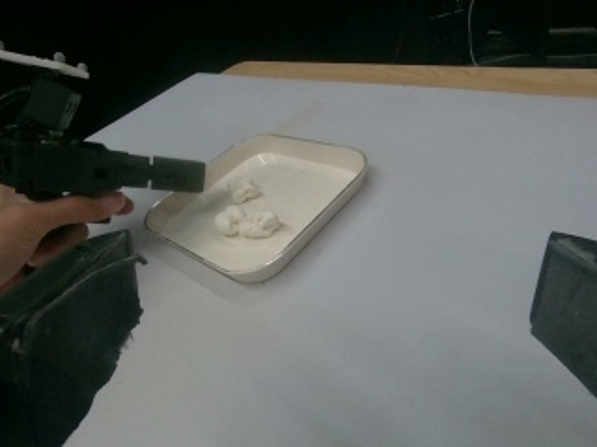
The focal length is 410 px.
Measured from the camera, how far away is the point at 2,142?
0.256 metres

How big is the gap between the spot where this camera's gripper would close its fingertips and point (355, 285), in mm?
141

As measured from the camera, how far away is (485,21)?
1.655 meters

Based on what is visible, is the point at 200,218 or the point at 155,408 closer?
the point at 155,408

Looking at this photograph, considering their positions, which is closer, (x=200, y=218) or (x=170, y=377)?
(x=170, y=377)

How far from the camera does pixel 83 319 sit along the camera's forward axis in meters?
0.068

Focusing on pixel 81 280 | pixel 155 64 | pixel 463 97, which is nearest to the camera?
pixel 81 280

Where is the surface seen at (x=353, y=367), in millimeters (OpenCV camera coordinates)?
(28, 74, 207)

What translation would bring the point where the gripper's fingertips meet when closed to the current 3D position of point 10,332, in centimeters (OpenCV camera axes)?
(-4.6, 0.8, -5.9)

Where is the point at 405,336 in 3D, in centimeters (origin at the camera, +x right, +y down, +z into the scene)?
(5.6, 5.9, 21.2)

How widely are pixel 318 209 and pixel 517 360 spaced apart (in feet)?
0.548

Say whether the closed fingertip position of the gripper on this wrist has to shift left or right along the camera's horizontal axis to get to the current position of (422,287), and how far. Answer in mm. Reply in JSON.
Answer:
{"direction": "right", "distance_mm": 64}

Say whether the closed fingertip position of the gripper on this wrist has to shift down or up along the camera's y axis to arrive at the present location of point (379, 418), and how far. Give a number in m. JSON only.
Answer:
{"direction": "down", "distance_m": 0.082}

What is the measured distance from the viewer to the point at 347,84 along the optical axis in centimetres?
48.2

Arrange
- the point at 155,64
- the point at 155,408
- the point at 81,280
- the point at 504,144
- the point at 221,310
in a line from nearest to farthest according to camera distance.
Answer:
the point at 81,280
the point at 155,408
the point at 221,310
the point at 504,144
the point at 155,64

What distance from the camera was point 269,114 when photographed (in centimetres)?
47.6

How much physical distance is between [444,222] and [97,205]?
0.776 ft

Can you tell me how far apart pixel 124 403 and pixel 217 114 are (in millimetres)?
381

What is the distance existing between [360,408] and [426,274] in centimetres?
8.8

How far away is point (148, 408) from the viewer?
220mm

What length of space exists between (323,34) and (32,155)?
138.7cm

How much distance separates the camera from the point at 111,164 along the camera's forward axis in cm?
27.5

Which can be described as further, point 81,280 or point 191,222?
point 191,222

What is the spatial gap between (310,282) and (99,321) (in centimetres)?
19.3

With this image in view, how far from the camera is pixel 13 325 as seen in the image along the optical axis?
5.5cm

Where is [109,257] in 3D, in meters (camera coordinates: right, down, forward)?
(-0.036, 0.007, 0.077)

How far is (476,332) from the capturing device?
204mm
